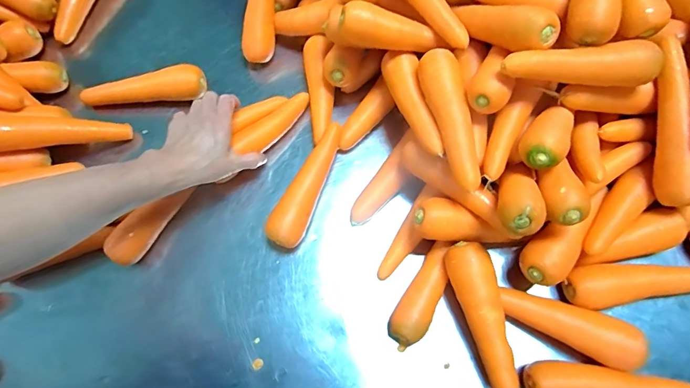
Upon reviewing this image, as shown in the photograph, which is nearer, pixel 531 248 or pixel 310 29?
pixel 531 248

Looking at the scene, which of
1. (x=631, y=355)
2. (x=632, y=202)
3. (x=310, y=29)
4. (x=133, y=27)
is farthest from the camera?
(x=133, y=27)

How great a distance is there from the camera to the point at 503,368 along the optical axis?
0.43 m

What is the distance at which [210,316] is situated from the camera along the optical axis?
49.3cm

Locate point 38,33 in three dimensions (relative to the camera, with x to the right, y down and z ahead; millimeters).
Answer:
(-480, -251, 637)

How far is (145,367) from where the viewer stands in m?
0.48

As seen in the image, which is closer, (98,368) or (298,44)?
(98,368)

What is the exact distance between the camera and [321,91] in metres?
0.57

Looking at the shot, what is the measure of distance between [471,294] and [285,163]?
29.7 cm

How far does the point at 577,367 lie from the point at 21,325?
65.8 cm

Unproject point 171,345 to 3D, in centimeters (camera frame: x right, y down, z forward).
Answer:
(-20.6, 18.1, 48.4)

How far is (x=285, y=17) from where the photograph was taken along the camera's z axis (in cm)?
60.4

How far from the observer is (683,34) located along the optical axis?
0.47 meters

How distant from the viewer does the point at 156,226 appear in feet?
1.67

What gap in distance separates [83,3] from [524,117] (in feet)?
2.29

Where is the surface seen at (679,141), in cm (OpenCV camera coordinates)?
(36.4, -5.7, 44.3)

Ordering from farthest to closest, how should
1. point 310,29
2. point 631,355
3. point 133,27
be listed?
point 133,27 > point 310,29 > point 631,355

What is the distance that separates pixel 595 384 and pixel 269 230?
0.40 meters

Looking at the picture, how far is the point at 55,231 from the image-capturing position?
0.38m

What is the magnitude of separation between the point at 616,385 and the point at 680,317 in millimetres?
134

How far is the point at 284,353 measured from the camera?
18.80 inches

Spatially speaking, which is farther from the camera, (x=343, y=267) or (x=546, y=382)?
(x=343, y=267)

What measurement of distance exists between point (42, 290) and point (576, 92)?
0.68m
